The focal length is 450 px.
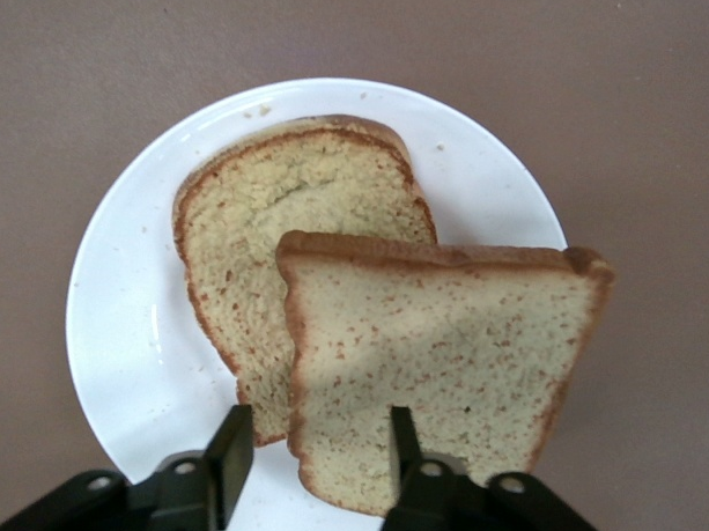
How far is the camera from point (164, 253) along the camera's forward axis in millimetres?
188

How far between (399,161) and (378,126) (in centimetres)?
1.7

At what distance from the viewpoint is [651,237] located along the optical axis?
0.791 ft

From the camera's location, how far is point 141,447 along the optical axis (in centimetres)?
20.0

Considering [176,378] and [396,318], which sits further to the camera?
[176,378]

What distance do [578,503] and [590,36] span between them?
0.267 metres

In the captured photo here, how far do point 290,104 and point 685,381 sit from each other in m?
0.273

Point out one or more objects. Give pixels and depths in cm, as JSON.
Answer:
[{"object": "plate", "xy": [119, 326], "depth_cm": 18.9}]

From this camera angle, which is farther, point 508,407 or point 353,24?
point 353,24

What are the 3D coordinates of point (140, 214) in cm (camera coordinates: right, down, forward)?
(-8.6, -2.0, 17.9)

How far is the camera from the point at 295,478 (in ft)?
0.743

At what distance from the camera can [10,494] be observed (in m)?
0.230

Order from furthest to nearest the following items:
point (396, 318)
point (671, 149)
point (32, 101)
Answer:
point (671, 149) > point (32, 101) > point (396, 318)

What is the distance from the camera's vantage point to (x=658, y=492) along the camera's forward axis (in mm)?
280

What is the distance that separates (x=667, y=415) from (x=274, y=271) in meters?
0.253

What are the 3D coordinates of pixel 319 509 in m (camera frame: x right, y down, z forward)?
(-0.018, 0.127, 0.230)

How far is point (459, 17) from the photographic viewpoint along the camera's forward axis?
20.6 centimetres

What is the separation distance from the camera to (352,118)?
17.7cm
